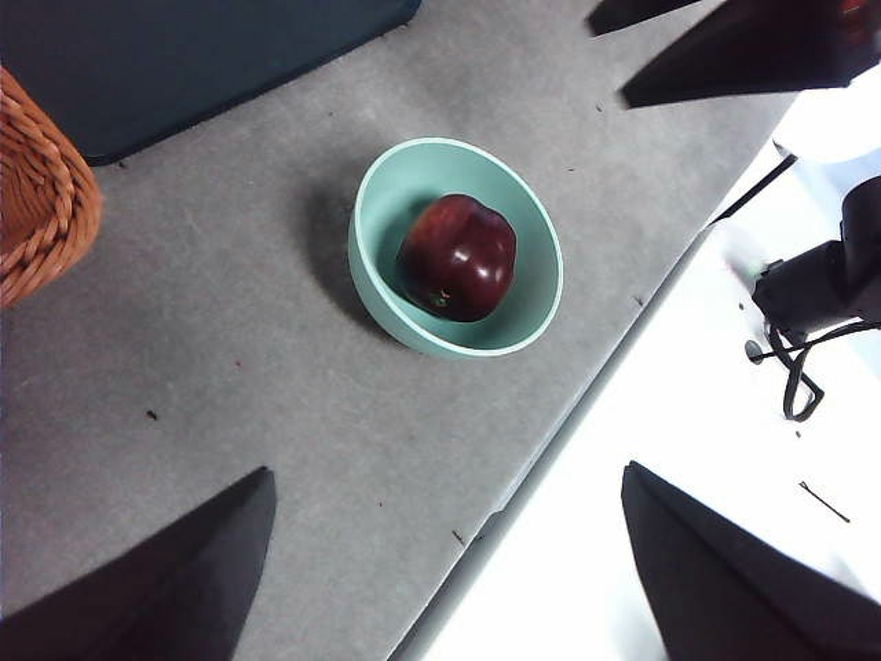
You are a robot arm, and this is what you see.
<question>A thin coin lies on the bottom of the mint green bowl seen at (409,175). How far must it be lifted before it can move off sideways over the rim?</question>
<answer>5.3cm</answer>
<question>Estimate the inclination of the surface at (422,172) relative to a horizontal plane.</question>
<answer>67 deg</answer>
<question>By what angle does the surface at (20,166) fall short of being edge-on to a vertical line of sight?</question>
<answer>27 deg</answer>
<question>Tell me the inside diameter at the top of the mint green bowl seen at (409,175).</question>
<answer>11.3cm</answer>
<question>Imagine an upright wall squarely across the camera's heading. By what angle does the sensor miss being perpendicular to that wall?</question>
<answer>33 deg</answer>
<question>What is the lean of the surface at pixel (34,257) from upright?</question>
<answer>87 deg</answer>
